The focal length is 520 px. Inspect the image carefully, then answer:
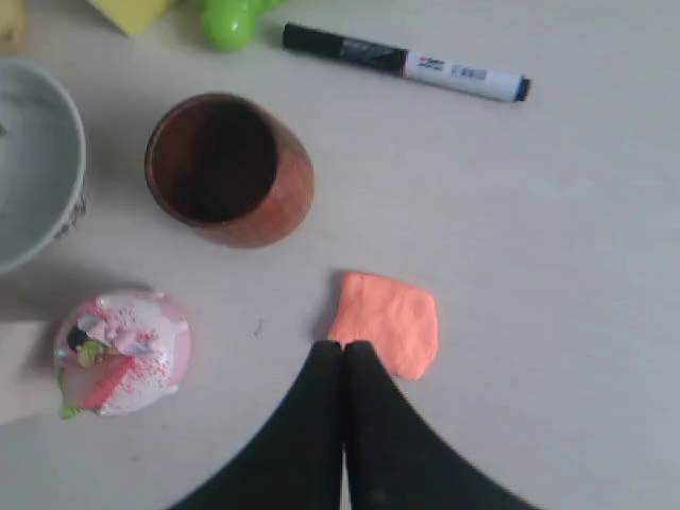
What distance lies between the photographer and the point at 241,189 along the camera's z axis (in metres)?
0.31

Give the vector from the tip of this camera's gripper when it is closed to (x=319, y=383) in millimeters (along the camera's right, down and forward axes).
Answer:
(-5, -7, -25)

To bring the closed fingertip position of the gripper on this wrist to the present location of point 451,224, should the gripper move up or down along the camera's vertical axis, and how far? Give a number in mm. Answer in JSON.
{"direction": "up", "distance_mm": 39}

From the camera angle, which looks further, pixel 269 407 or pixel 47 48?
pixel 47 48

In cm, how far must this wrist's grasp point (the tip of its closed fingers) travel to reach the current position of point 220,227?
13.2

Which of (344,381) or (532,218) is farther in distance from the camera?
(532,218)

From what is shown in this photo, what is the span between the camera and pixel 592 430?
0.28m

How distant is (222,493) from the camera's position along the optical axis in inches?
2.51

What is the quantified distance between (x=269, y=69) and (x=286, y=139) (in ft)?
0.33

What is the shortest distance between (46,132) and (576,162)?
321 mm

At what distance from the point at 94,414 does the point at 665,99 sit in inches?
14.69

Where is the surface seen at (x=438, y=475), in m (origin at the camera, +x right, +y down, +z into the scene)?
(0.013, 0.031, 0.068)

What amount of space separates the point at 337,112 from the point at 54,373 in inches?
9.06

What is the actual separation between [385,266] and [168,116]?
0.460 ft

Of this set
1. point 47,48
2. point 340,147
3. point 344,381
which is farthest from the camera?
point 47,48

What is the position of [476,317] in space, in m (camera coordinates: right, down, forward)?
(0.076, 0.045, 0.290)

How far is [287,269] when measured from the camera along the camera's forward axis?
1.012 ft

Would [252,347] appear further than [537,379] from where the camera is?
Yes

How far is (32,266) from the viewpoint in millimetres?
330

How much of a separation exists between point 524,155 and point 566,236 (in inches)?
2.00

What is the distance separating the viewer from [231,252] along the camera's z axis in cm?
31.5

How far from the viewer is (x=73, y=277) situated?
325mm

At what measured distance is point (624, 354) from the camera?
277mm

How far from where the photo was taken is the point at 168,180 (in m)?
0.26

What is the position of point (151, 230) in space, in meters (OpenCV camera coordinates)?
(-0.115, -0.003, 0.323)

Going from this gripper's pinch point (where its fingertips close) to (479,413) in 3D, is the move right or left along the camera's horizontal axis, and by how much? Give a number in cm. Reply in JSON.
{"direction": "right", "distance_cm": 7.4}

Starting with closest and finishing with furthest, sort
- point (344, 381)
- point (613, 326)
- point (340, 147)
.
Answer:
1. point (344, 381)
2. point (613, 326)
3. point (340, 147)
